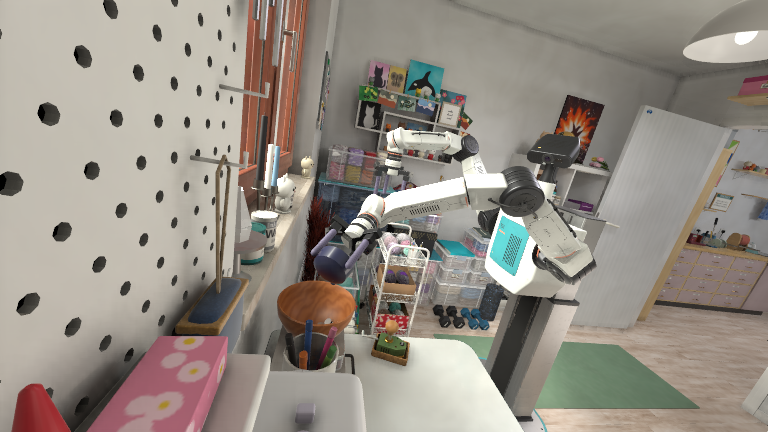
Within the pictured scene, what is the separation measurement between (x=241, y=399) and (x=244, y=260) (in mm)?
446

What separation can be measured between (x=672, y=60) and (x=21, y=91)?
148.00 inches

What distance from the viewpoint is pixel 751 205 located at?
4.08 meters

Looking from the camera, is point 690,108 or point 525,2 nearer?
point 525,2

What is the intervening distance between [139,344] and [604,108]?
356.5 cm

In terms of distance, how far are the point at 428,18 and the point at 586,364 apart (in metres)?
2.99

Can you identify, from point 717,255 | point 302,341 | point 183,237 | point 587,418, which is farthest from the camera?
point 717,255

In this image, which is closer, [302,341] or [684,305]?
[302,341]

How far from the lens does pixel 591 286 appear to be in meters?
2.58

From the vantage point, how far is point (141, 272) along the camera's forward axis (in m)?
0.18

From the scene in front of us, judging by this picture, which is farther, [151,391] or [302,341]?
[302,341]

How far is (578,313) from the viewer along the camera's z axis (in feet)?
8.71

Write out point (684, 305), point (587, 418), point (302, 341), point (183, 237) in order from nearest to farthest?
point (183, 237), point (302, 341), point (587, 418), point (684, 305)

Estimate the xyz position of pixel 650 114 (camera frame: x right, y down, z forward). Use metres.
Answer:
(2.086, -0.794, 2.160)

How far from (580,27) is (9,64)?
120.41 inches

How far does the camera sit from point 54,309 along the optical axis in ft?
0.40

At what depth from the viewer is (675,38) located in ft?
6.82

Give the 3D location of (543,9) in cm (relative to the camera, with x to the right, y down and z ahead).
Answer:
(118.7, -153.7, 205.5)

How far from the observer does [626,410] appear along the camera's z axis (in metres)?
1.78

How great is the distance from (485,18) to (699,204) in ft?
9.13

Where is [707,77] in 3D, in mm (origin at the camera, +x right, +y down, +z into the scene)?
(2927, -1253, 2498)

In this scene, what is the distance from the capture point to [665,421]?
5.768 feet

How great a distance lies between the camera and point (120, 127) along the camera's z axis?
14.3 cm
